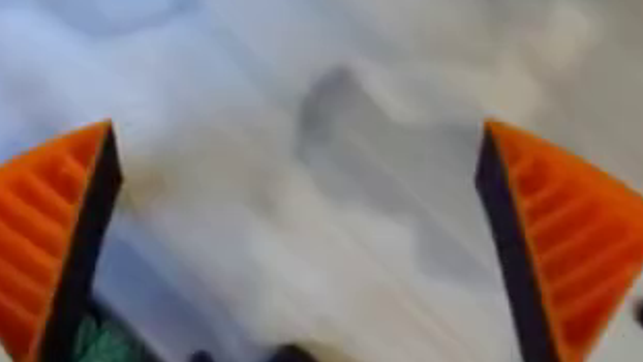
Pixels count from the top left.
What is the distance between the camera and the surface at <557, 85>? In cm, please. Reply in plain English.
The distance between the camera and the surface at <557, 85> comes out to 31.8cm.
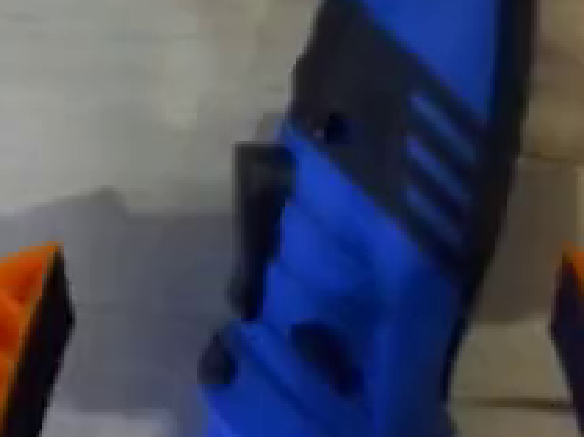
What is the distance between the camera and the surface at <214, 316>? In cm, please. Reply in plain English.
The distance between the camera and the surface at <214, 316> comes out to 23.3cm.
